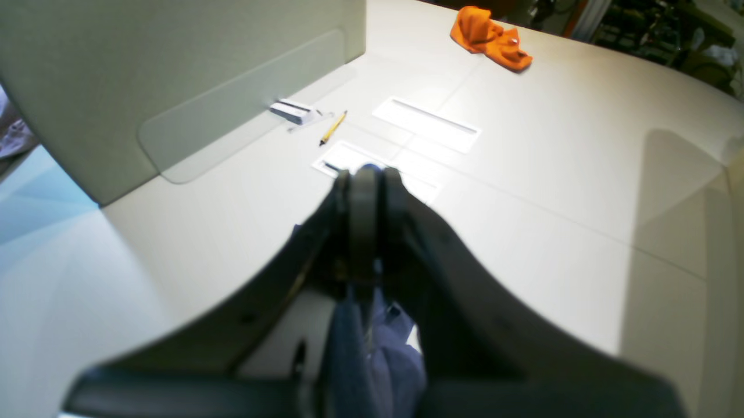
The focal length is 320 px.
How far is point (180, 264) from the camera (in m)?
0.48
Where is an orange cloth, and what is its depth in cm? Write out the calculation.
Pixel: (481, 36)
Edge pixels: (456, 20), (523, 50)
Size in the image = √((523 − 456)² + (50 − 20)²) = 73 px
Real size ≈ 22.2 cm
Distance from the camera = focal length × real size ÷ size in the image = 320 × 22.2 ÷ 73 = 97.3 cm
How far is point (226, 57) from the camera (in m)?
0.58
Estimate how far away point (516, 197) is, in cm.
58.4
